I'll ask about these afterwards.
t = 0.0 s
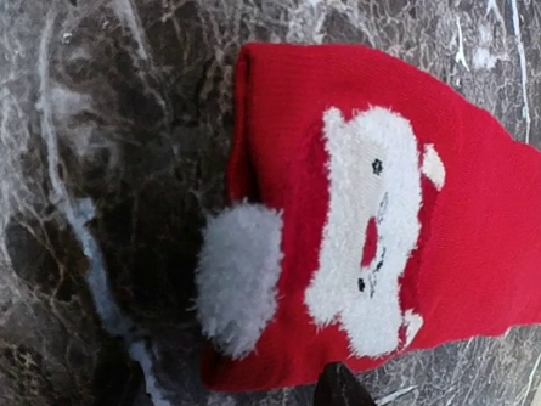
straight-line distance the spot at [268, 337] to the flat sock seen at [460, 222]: 74 millimetres.
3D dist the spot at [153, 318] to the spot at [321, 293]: 38 millimetres.
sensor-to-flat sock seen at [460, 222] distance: 121 millimetres.
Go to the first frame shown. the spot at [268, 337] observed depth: 82 millimetres.
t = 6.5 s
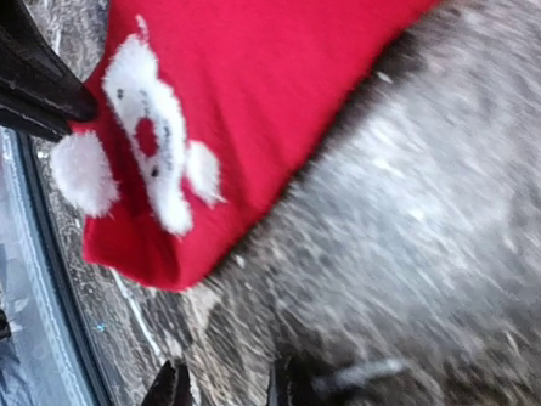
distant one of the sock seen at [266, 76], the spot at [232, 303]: The spot at [232, 303].
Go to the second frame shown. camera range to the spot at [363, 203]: 69 millimetres.
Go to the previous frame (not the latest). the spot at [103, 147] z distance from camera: 74 millimetres.
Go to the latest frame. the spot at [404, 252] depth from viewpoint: 64 millimetres.
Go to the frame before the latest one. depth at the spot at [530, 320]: 184 millimetres.
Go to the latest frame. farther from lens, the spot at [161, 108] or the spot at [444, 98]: The spot at [161, 108].
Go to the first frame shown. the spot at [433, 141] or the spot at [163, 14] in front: The spot at [163, 14].
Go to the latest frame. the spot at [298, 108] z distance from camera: 70 millimetres.
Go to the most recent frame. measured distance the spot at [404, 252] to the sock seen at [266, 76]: 38 millimetres.
